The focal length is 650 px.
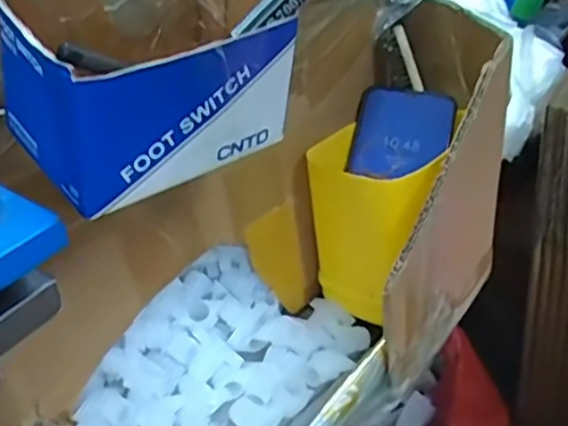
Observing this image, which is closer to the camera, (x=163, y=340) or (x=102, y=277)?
(x=102, y=277)

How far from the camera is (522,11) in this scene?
1.038 meters

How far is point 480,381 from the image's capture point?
3.071 feet

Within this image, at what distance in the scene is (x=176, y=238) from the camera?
426 mm

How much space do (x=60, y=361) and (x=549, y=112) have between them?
1.778ft

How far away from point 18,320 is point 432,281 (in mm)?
289

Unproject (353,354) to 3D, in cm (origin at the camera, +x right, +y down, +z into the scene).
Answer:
(5.2, 10.6, 49.2)

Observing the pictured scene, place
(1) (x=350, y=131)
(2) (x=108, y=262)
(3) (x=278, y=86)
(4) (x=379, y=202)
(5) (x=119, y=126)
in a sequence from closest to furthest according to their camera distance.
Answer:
1. (5) (x=119, y=126)
2. (3) (x=278, y=86)
3. (2) (x=108, y=262)
4. (4) (x=379, y=202)
5. (1) (x=350, y=131)

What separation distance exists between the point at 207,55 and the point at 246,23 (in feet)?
0.129

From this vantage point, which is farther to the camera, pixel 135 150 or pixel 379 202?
pixel 379 202

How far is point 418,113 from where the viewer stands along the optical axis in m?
0.513

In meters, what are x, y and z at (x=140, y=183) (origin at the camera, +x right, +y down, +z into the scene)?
(-0.065, -0.013, 0.293)

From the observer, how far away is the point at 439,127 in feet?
1.670

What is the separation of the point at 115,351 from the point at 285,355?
0.122 m

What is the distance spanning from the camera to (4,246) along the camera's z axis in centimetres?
25.0

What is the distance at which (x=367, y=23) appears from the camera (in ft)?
1.714

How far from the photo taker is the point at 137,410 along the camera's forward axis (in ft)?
1.426

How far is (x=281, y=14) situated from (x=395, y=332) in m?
0.237

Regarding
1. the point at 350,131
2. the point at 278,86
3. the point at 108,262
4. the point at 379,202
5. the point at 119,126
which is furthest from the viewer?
the point at 350,131

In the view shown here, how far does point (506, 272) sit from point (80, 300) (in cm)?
101.1

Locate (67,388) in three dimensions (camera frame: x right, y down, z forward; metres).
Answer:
(-0.142, 0.114, 0.426)

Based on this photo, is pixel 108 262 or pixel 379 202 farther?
pixel 379 202

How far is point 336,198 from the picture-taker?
1.548ft
